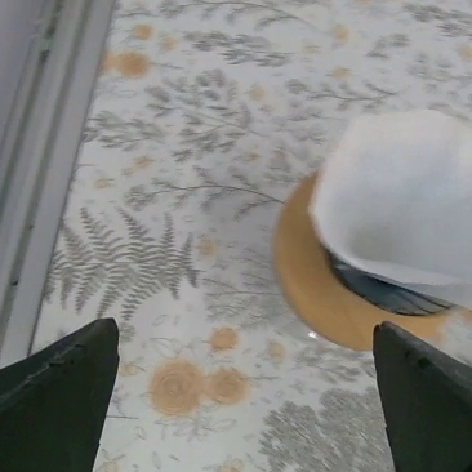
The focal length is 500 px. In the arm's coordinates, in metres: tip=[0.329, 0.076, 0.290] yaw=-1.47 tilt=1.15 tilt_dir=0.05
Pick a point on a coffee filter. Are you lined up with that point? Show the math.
Coffee filter: at (422, 205)
Spot straight below the gripper: (203, 385)
Error right in the image ≈ 0.107 m
Error up in the image ≈ 0.087 m
Image right, in the arm's axes = (cos(yaw), sin(yaw)) = (cos(-1.47), sin(-1.47)) = (0.101, -0.995)
Image up, in the arm's axes = (-sin(yaw), cos(yaw)) = (0.995, 0.101)
Move = error right × image right + error up × image up = 0.107 × (0.101, -0.995) + 0.087 × (0.995, 0.101) = (0.097, -0.098) m
Target = tip + move = (0.329, 0.076) + (0.097, -0.098) = (0.426, -0.022) m
Length of the move = √(0.097² + (-0.098)²) = 0.138 m
Lined up (within 0.02 m)? 0.138 ≥ 0.02, so no
